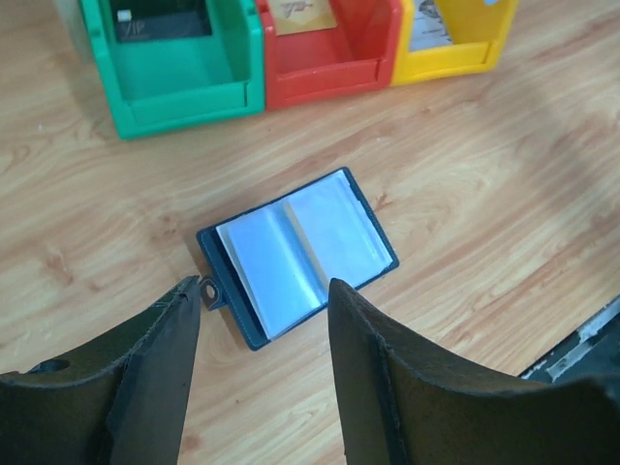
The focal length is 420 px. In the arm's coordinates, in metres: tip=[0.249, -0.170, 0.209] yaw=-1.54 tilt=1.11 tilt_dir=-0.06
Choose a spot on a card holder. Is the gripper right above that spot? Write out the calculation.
Card holder: pixel (309, 239)
Spot straight below the gripper: (221, 308)
Gap right in the image ≈ 0.072 m
Gap up in the image ≈ 0.058 m
Image right, in the arm's axes = (cos(yaw), sin(yaw)) = (cos(-1.54), sin(-1.54)) = (0.031, -1.000)
Image up, in the arm's axes = (-sin(yaw), cos(yaw)) = (1.000, 0.031)
Move = gap right × image right + gap up × image up = 0.072 × (0.031, -1.000) + 0.058 × (1.000, 0.031) = (0.060, -0.070) m
Target = tip + move = (0.249, -0.170) + (0.060, -0.070) = (0.309, -0.240) m
Length of the move = √(0.060² + (-0.070)²) = 0.092 m
Lined up (within 0.02 m)? 0.092 ≥ 0.02, so no
